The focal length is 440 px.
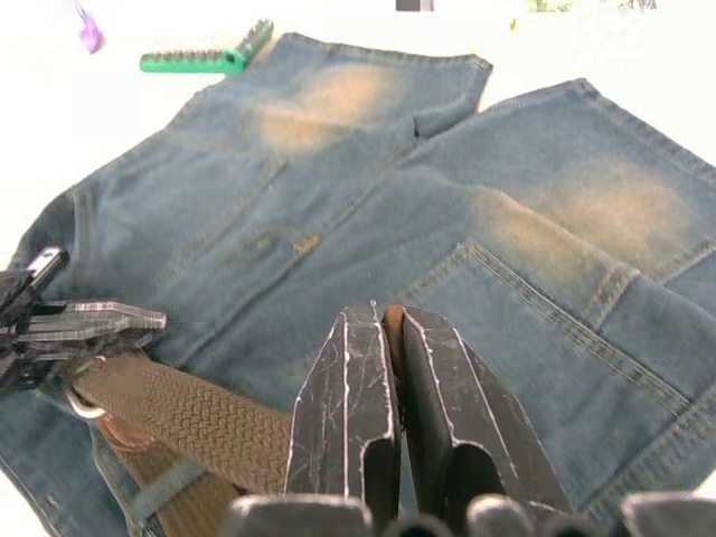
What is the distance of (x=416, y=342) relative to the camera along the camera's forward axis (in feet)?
0.259

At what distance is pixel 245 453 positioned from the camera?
17.7 centimetres

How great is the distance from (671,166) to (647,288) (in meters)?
0.139

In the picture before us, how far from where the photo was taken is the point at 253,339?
0.264m

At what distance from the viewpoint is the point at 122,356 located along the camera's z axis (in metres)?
0.245

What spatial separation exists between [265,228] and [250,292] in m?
0.059

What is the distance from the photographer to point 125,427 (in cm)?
22.3

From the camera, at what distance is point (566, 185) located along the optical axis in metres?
0.323

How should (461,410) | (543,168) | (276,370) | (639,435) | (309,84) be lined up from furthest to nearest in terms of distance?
(309,84) > (543,168) > (276,370) > (639,435) > (461,410)

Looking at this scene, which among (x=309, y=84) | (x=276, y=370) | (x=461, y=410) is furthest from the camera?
(x=309, y=84)

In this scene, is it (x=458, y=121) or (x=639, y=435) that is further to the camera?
(x=458, y=121)

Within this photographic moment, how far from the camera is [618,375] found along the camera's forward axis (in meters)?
0.222

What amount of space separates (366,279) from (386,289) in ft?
0.050

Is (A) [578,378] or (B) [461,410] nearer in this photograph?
(B) [461,410]

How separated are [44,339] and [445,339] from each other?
9.23 inches

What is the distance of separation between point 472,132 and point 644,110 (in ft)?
0.529

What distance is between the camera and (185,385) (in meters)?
0.215

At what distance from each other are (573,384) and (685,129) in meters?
0.275

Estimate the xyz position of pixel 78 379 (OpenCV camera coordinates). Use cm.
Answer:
(-15.0, 5.7, 23.3)

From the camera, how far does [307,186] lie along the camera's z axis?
0.349m

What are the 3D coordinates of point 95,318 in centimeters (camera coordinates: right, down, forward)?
(-14.5, 2.5, 24.0)

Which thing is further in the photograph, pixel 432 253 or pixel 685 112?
pixel 685 112

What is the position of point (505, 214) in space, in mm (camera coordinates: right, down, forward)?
(99, -40, 302)
